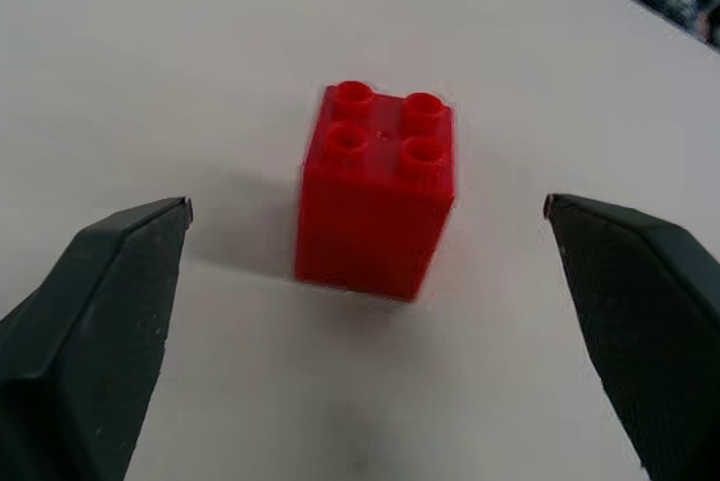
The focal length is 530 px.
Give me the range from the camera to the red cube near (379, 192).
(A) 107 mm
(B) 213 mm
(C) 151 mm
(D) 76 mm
(A)
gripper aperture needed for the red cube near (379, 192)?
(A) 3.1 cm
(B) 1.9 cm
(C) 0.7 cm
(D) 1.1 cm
(A)
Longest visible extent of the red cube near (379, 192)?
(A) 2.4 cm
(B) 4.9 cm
(B)
